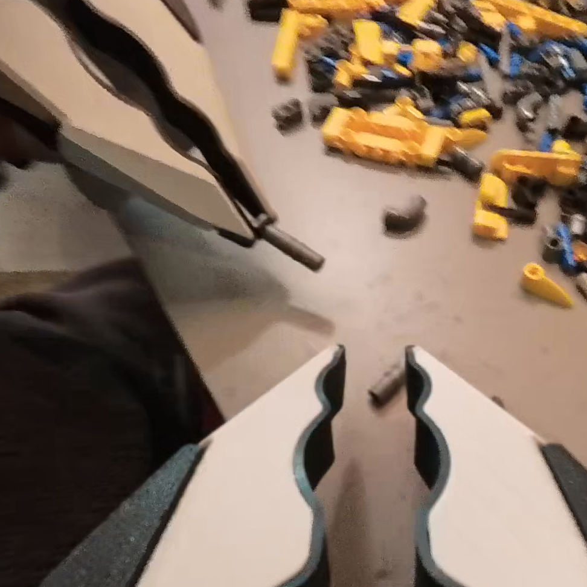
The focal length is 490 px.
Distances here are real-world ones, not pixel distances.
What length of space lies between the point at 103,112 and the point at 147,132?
13 millimetres

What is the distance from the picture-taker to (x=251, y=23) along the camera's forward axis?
1.122 feet

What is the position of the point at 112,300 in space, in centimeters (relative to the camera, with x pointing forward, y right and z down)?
(38.9, -12.6, 1.2)

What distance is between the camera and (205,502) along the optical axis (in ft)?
0.27

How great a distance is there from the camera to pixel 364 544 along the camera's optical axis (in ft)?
0.46

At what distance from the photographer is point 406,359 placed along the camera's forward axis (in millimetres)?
133

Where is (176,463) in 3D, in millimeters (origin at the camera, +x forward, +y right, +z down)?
(91, -21, 32)

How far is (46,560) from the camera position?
16.5 cm

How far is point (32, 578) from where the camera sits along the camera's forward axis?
0.519 feet

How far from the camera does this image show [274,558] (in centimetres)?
6.7

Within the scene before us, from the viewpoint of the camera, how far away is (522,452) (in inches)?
3.27

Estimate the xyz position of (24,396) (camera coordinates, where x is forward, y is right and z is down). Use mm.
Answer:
(212, -105, 45)

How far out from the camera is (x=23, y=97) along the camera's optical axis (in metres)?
0.17
